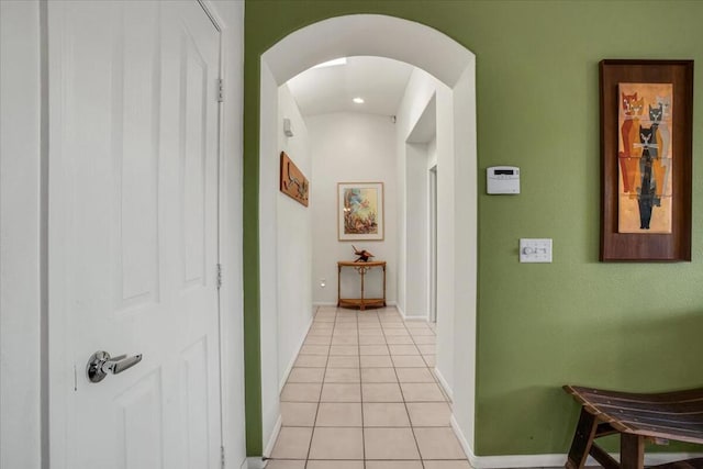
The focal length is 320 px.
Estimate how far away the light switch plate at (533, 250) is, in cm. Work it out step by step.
Opposite edges: (519, 250), (552, 250)
Physical size ≈ 18.1 cm
Size in the image = 552 − 519 = 33 px
Distance = focal length × physical size / size in the image = 320 × 18.1 / 33 = 175.5 cm
